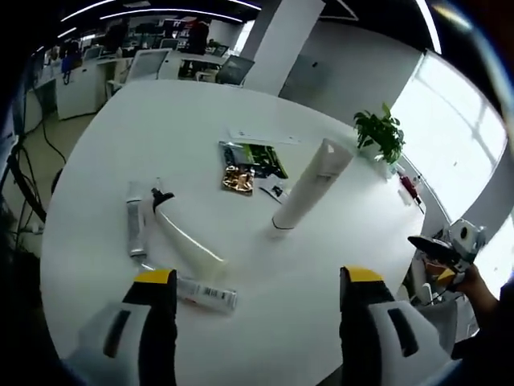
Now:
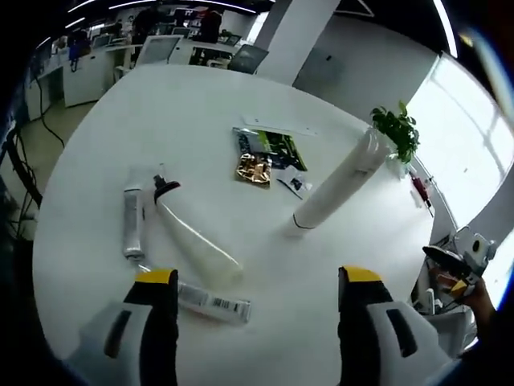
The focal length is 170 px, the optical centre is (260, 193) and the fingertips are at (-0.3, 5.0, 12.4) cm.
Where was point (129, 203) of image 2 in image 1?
[132, 211]
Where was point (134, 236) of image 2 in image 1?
[137, 239]
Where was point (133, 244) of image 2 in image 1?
[137, 246]
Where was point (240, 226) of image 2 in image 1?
[228, 229]
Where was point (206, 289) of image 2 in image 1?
[198, 280]
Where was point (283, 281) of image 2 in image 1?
[267, 275]
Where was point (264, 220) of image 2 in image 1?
[248, 224]
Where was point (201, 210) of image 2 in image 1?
[193, 217]
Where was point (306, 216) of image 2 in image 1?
[282, 218]
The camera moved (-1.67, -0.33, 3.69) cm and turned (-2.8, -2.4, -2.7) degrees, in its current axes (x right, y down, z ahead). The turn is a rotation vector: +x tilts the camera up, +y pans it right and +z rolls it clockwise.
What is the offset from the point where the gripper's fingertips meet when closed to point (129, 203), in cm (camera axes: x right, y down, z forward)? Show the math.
Match in image 1: (132, 211)
Lens distortion: too large to triangulate
Depth by eye ~ 15.4 cm
Right of the camera ~ -15.2 cm
Down from the camera ~ 1.2 cm
Offset = (right, down, depth) - fingertips = (-15.2, 1.2, 15.4) - (-0.3, 5.0, 12.4) = (-14.9, -3.8, 3.0) cm
Between the fingers? no
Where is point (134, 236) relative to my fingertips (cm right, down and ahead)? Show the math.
Match in image 1: (137, 239)
Lens distortion: too large to triangulate
Depth by eye ~ 13.9 cm
Right of the camera ~ -13.3 cm
Down from the camera ~ 4.5 cm
Offset = (right, down, depth) - fingertips = (-13.3, 4.5, 13.9) - (-0.3, 5.0, 12.4) = (-13.0, -0.5, 1.5) cm
Between the fingers? no
